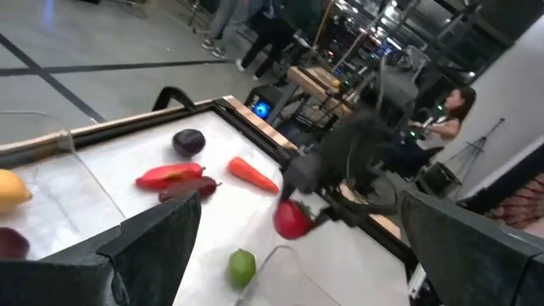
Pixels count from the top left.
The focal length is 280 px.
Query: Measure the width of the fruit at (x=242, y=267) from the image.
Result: 4.4 cm
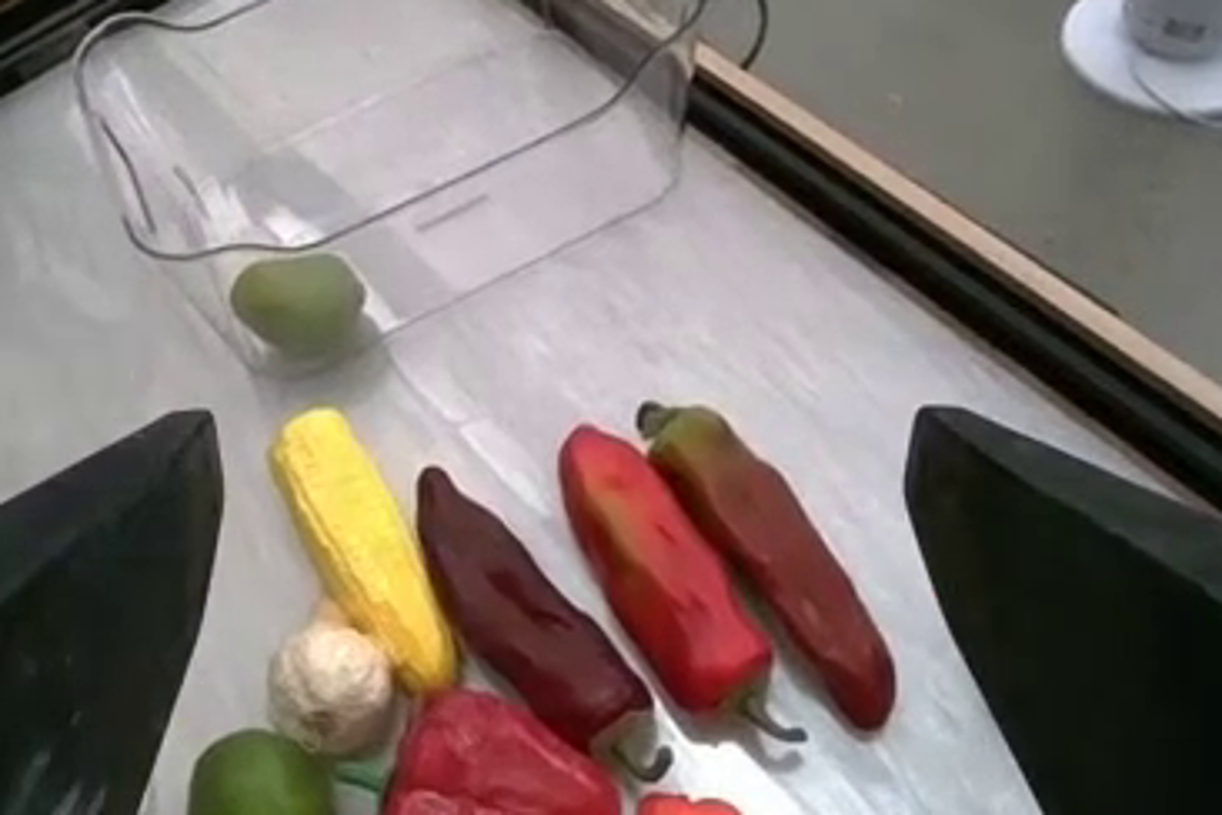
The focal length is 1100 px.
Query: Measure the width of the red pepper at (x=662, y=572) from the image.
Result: 4.0 cm
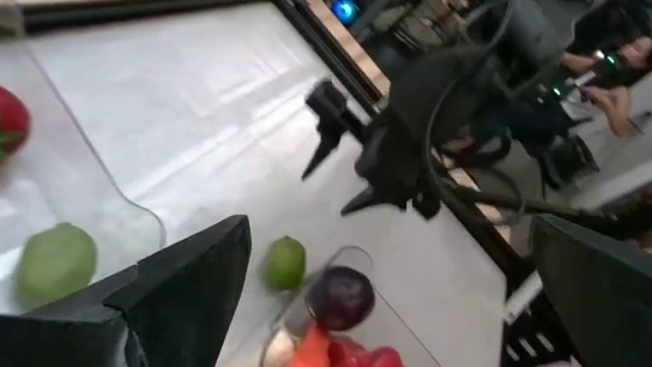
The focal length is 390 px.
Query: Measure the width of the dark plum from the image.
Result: 6.2 cm
